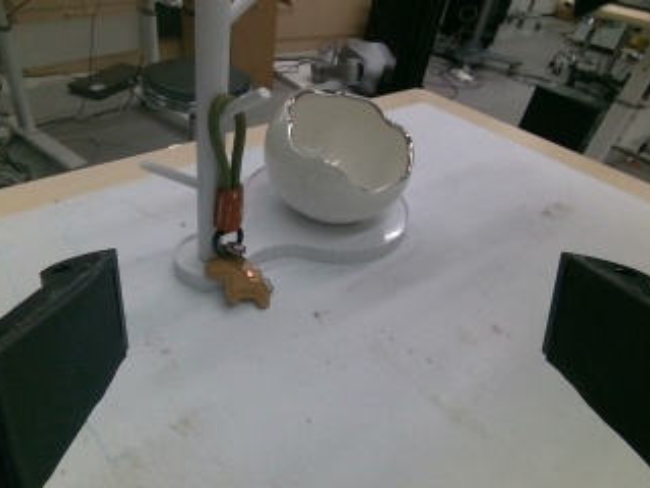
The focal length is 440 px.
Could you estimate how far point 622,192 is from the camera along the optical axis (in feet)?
2.00

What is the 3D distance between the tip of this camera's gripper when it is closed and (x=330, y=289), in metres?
0.26

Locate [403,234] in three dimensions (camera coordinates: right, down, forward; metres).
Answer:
(0.074, -0.009, 0.432)

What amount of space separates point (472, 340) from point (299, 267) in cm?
15.0

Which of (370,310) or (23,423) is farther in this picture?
(370,310)

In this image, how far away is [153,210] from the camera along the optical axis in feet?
1.35

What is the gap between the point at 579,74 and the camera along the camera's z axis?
10.878ft

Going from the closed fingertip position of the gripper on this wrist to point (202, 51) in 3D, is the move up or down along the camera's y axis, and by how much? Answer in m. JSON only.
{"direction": "up", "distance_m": 0.120}

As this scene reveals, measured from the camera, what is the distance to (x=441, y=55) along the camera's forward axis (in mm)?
3610

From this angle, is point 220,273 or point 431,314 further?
point 431,314

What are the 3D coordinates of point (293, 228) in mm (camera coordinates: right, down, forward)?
(-29, -14, 401)

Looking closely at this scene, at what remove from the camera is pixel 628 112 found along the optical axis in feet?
6.43

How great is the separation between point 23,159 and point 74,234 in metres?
1.51

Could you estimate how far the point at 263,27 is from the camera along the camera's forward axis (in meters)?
2.27

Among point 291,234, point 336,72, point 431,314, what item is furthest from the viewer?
point 336,72

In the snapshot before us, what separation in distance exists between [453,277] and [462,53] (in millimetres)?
3585

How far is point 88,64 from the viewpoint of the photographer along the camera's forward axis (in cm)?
218.3

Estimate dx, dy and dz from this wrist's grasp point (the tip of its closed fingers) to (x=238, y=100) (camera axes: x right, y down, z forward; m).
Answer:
(-0.051, -0.090, 0.137)

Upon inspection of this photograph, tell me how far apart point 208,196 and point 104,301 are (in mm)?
246

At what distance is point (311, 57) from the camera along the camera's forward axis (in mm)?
2986

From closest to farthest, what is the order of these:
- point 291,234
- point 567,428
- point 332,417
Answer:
point 332,417
point 567,428
point 291,234

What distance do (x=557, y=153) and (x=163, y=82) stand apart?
0.97 metres

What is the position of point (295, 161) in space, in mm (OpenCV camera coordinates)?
(-25, -67, 358)

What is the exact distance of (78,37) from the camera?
5.426ft

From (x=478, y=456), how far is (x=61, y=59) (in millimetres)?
1960

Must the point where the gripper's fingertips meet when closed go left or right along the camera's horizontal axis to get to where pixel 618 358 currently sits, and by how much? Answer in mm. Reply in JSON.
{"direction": "right", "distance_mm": 49}

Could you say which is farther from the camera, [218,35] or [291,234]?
[291,234]
